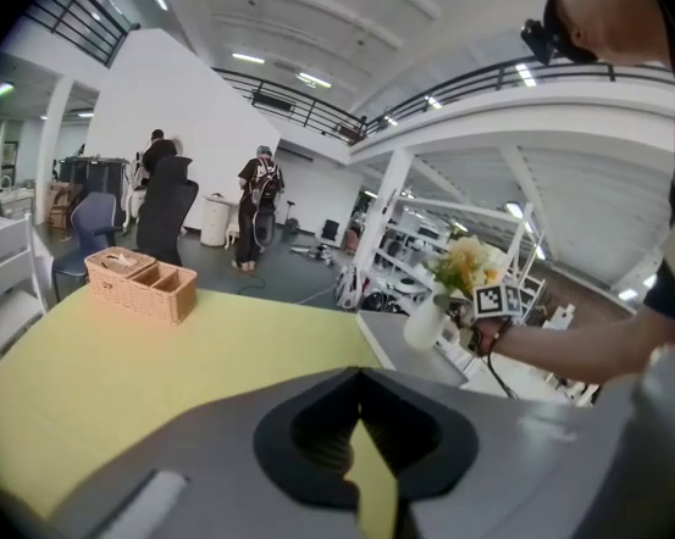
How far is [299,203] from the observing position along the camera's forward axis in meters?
4.928

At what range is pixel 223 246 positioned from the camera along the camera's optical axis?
9.151ft

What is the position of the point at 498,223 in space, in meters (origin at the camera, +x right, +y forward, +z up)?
(1.522, 1.370, 0.464)

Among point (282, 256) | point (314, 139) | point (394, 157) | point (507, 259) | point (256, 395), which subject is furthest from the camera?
point (314, 139)

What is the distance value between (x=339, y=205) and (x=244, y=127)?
3355 millimetres

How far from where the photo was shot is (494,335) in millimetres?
264

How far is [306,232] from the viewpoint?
17.366 feet

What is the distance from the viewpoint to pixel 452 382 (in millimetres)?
431

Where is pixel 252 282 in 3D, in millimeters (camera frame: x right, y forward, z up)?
(-1023, 2122, -146)

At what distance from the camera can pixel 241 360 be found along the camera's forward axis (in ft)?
1.158

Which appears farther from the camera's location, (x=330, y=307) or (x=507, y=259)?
(x=330, y=307)

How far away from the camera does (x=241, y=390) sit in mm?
288

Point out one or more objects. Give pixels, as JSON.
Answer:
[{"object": "railed mezzanine", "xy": [292, 96]}, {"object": "person", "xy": [261, 199]}]

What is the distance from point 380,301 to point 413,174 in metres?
2.999

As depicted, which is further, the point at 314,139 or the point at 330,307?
the point at 314,139

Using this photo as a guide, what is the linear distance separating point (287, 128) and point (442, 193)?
374.5 cm

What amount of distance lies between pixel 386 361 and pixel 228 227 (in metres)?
3.045

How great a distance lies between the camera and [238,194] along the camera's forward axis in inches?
104.68
